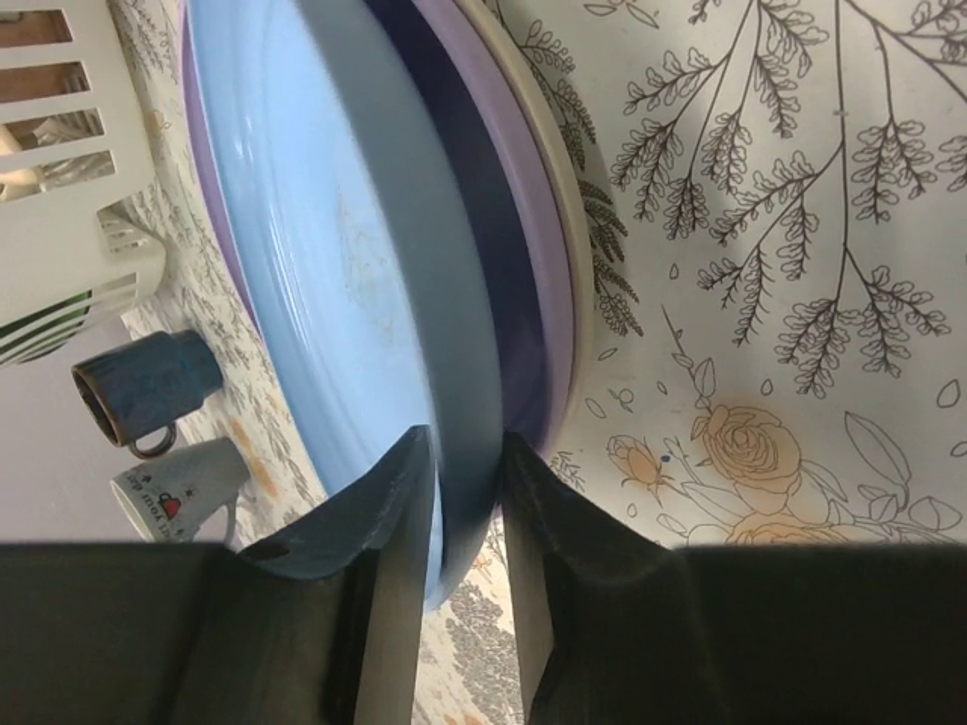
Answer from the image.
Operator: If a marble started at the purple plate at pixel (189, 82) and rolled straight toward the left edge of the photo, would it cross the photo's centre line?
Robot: no
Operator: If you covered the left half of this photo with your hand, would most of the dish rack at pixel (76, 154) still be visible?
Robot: no
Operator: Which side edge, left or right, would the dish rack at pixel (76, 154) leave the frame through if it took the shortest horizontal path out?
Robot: left
